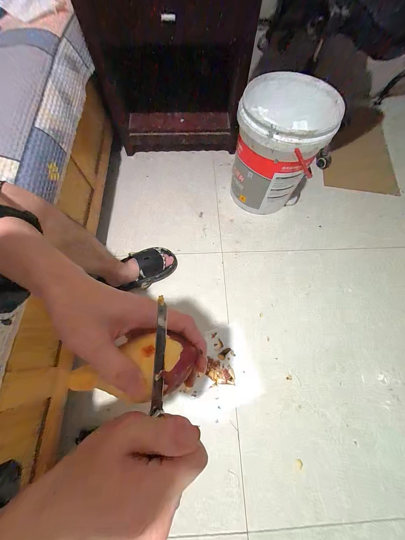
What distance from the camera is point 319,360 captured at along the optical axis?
0.670 meters

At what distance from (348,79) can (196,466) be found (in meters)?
1.456

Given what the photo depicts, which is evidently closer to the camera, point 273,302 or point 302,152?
point 302,152

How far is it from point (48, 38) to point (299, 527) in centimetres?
155.7

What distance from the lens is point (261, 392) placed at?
64.0 centimetres

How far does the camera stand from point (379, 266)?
816mm

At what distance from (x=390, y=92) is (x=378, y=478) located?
183.7 centimetres

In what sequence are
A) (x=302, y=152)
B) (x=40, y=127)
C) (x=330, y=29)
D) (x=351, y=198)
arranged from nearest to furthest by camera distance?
(x=40, y=127)
(x=302, y=152)
(x=330, y=29)
(x=351, y=198)

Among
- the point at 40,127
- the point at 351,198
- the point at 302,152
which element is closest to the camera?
the point at 40,127

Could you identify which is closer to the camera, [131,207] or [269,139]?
[269,139]

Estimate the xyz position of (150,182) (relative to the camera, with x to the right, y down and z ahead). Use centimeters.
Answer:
(-27.2, -45.6, 105.0)

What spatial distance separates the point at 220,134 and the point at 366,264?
867 mm

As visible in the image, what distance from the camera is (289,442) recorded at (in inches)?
23.71

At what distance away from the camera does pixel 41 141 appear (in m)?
0.484

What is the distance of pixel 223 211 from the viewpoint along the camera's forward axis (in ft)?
2.949

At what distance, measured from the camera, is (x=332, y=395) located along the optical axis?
0.639 meters

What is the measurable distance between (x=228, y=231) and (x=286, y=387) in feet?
1.988

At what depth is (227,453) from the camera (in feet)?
1.915

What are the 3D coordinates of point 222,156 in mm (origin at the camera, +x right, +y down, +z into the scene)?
(103, -575, 1012)

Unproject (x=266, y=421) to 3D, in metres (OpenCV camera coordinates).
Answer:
(0.197, 0.466, 0.618)

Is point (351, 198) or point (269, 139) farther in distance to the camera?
point (351, 198)

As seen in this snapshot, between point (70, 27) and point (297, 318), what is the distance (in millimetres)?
1217

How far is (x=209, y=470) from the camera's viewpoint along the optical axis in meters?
0.567
